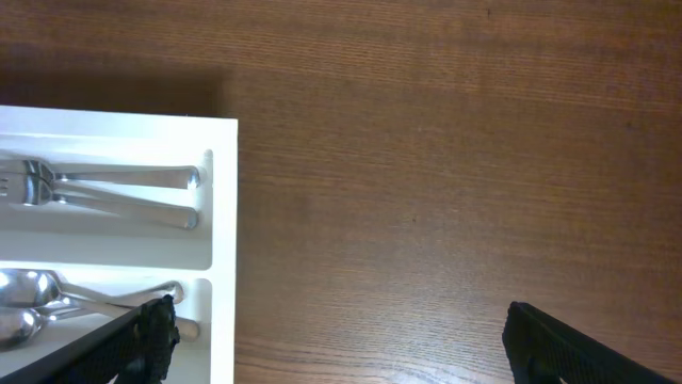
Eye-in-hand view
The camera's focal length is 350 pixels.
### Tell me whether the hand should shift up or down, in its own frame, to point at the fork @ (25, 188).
Down

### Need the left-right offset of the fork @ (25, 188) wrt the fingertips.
27.2 cm left

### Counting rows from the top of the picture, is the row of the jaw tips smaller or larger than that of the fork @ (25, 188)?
Larger

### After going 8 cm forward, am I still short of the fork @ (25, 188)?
Yes

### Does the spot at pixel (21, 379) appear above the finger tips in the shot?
No

